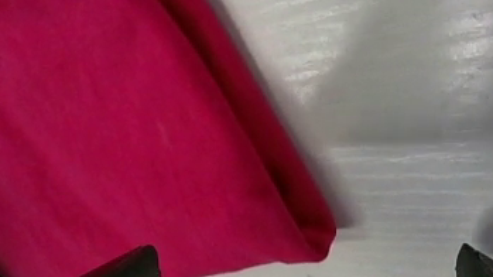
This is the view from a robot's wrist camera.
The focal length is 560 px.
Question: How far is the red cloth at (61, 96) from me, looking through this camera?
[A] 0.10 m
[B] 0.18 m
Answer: B

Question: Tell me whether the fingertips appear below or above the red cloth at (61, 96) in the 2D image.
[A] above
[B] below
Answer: B

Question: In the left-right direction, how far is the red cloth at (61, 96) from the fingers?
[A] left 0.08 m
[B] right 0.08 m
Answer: A

